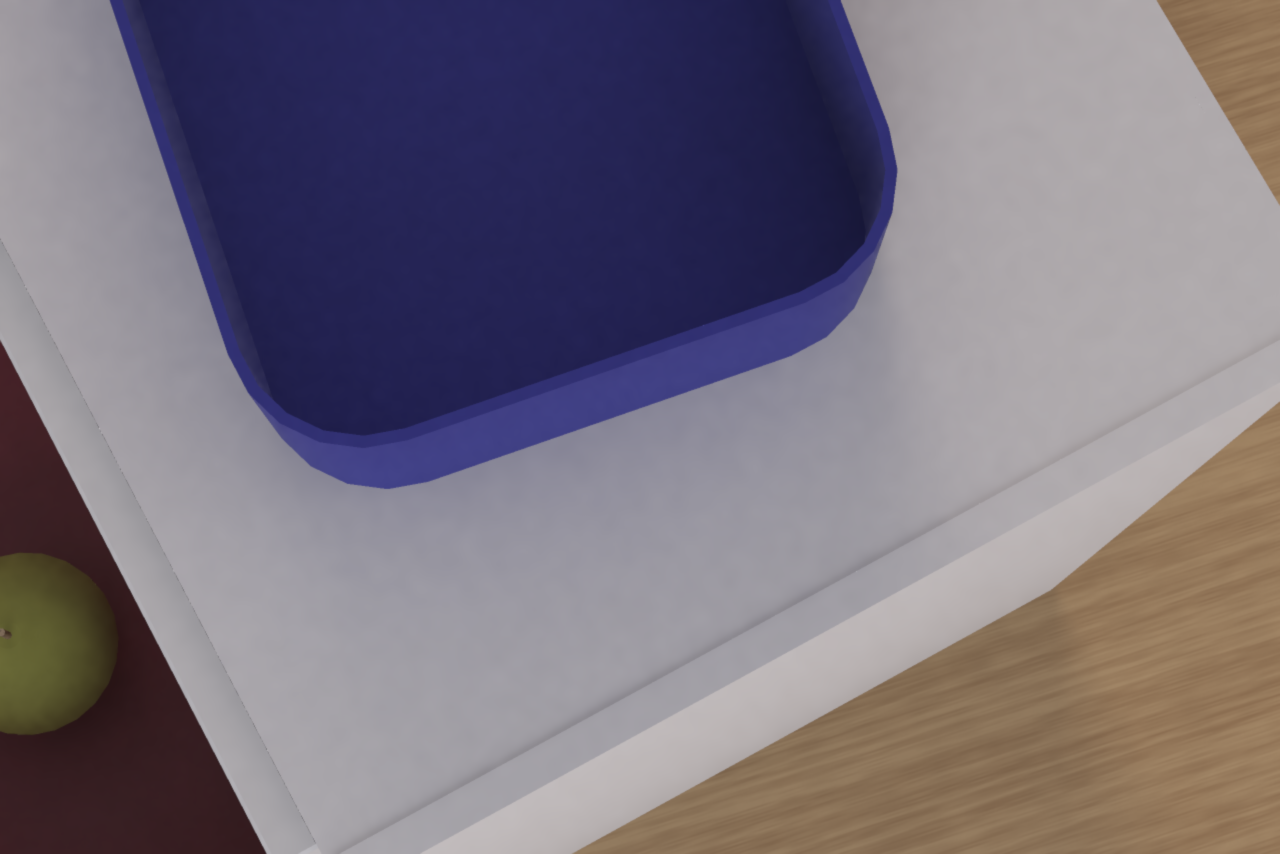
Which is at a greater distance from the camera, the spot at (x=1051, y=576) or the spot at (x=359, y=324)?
The spot at (x=1051, y=576).

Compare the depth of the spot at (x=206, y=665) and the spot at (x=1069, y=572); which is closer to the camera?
The spot at (x=206, y=665).

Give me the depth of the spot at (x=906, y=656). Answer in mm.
~1035 mm.

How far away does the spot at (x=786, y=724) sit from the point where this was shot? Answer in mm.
~1047 mm.

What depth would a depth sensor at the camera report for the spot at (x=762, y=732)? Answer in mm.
~1004 mm.

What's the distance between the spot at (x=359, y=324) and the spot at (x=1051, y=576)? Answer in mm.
~431 mm.

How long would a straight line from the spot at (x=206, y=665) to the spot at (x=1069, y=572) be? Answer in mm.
~495 mm.

